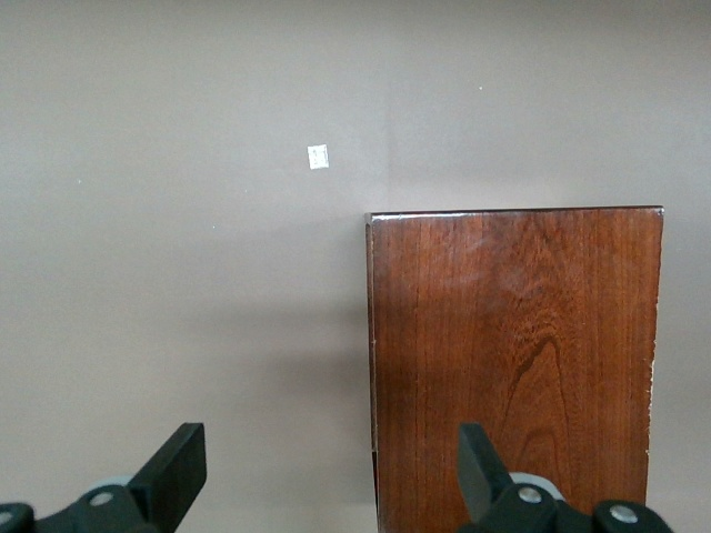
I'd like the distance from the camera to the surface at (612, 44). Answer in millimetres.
Maybe 552 mm.
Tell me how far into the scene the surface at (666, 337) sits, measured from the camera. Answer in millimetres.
Somewhere near 607 mm.
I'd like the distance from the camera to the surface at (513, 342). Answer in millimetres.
383 mm.
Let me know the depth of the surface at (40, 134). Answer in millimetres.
547 mm, roughly.
